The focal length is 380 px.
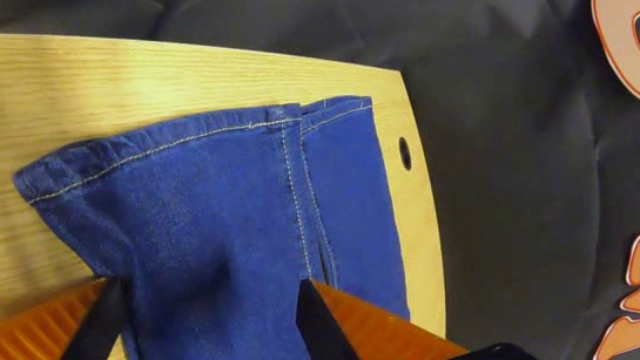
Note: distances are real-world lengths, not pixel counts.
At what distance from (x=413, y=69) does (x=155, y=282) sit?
0.652m

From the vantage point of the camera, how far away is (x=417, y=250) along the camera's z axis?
600mm

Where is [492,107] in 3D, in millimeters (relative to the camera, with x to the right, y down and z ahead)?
(326, -134, 633)

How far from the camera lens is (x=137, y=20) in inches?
26.94

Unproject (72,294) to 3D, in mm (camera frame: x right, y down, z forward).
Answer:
(-89, 54, 115)

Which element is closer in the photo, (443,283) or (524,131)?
(524,131)

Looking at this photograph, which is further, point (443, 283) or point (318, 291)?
point (443, 283)

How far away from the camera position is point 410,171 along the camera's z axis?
613mm

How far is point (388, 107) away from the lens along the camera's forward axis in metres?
0.570

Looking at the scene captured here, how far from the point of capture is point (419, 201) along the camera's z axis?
0.644 metres

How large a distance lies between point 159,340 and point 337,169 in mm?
226

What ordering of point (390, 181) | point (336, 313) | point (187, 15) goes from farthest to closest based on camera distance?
point (187, 15)
point (390, 181)
point (336, 313)

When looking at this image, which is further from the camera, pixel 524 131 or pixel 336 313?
pixel 524 131

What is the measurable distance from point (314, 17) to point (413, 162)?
0.368m

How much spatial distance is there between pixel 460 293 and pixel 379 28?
650 mm

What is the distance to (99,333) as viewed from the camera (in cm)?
10.6

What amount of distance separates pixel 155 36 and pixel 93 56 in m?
0.673

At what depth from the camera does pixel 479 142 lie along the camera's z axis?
666 mm

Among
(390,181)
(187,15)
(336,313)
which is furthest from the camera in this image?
(187,15)

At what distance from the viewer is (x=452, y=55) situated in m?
0.638

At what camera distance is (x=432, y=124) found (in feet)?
2.310

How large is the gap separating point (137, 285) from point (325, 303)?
8.5cm

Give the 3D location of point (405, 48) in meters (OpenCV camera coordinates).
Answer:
(0.177, -0.274, 0.674)
